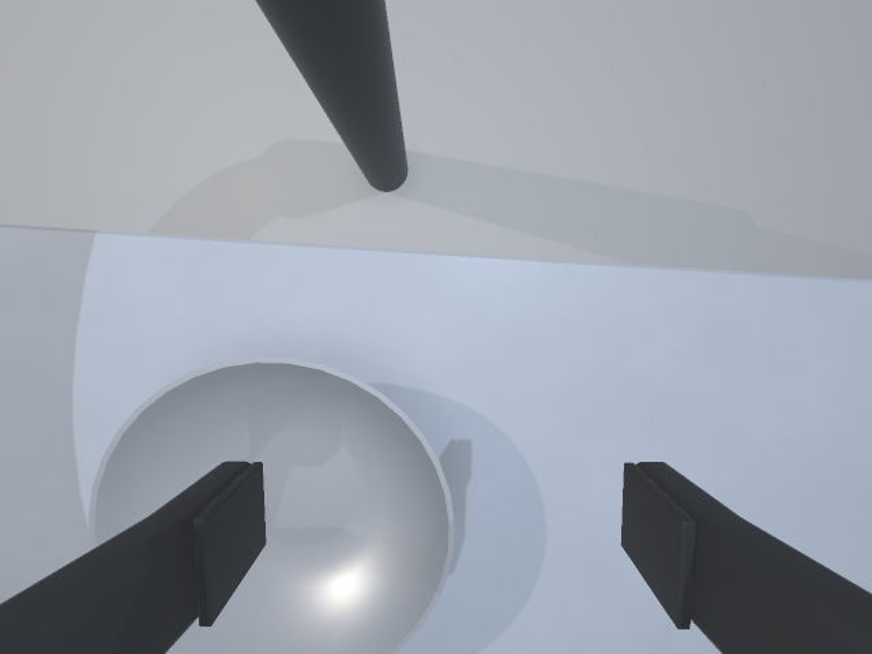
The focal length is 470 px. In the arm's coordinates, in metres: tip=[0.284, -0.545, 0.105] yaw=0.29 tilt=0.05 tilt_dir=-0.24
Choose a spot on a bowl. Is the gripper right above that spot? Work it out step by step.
Bowl: at (322, 503)
Spot straight below the gripper: (429, 358)
Offset right in the picture ≈ -0.069 m
Offset up in the picture ≈ -0.092 m
Picture right, in the arm's axes = (cos(yaw), sin(yaw)) = (cos(0.29), sin(0.29)) = (0.958, 0.286)
Picture up, in the arm's axes = (-sin(yaw), cos(yaw)) = (-0.286, 0.958)
Move = offset right · picture right + offset up · picture up = -0.069 · (0.958, 0.286) + (-0.092) · (-0.286, 0.958) = (-0.040, -0.108) m
Goal = tip + move = (0.284, -0.545) + (-0.040, -0.108) = (0.244, -0.653) m
Distance to move = √((-0.040)² + (-0.108)²) = 0.115 m
Lined up (within 0.02 m)? 0.115 ≥ 0.02, so no
